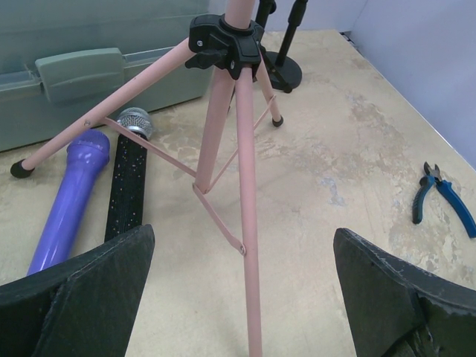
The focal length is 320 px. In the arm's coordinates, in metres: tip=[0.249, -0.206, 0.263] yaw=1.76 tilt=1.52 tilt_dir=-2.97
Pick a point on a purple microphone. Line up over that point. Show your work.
Purple microphone: at (89, 146)
Where the gripper would land: (191, 348)
Gap right in the picture ~ -0.158 m
Gap up in the picture ~ 0.206 m
Picture right, in the arm's axes = (cos(yaw), sin(yaw)) = (cos(1.76), sin(1.76)) = (-0.188, 0.982)
Picture up, in the arm's axes = (-sin(yaw), cos(yaw)) = (-0.982, -0.188)
Move = gap right * picture right + gap up * picture up = -0.158 * (-0.188, 0.982) + 0.206 * (-0.982, -0.188) = (-0.173, -0.194) m
New position = tip + move = (0.249, -0.206) + (-0.173, -0.194) = (0.076, -0.400) m
Length of the move = sqrt((-0.173)**2 + (-0.194)**2) = 0.260 m
Lined up already (within 0.02 m)? 0.260 >= 0.02, so no
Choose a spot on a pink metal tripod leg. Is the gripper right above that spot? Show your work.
Pink metal tripod leg: at (172, 59)
Where the gripper would land: (191, 348)
Gap right in the picture ~ -0.059 m
Gap up in the picture ~ 0.166 m
Picture right, in the arm's axes = (cos(yaw), sin(yaw)) = (cos(1.76), sin(1.76)) = (-0.188, 0.982)
Picture up, in the arm's axes = (-sin(yaw), cos(yaw)) = (-0.982, -0.188)
Move = gap right * picture right + gap up * picture up = -0.059 * (-0.188, 0.982) + 0.166 * (-0.982, -0.188) = (-0.152, -0.089) m
New position = tip + move = (0.249, -0.206) + (-0.152, -0.089) = (0.097, -0.295) m
Length of the move = sqrt((-0.152)**2 + (-0.089)**2) = 0.176 m
Lined up (within 0.02 m)? 0.176 >= 0.02, so no
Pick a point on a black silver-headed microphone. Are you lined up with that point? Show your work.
Black silver-headed microphone: at (124, 217)
Where the gripper would land: (191, 348)
Gap right in the picture ~ -0.096 m
Gap up in the picture ~ 0.122 m
Picture right, in the arm's axes = (cos(yaw), sin(yaw)) = (cos(1.76), sin(1.76)) = (-0.188, 0.982)
Picture up, in the arm's axes = (-sin(yaw), cos(yaw)) = (-0.982, -0.188)
Move = gap right * picture right + gap up * picture up = -0.096 * (-0.188, 0.982) + 0.122 * (-0.982, -0.188) = (-0.102, -0.117) m
New position = tip + move = (0.249, -0.206) + (-0.102, -0.117) = (0.147, -0.323) m
Length of the move = sqrt((-0.102)**2 + (-0.117)**2) = 0.155 m
Lined up (within 0.02 m)? 0.155 >= 0.02, so no
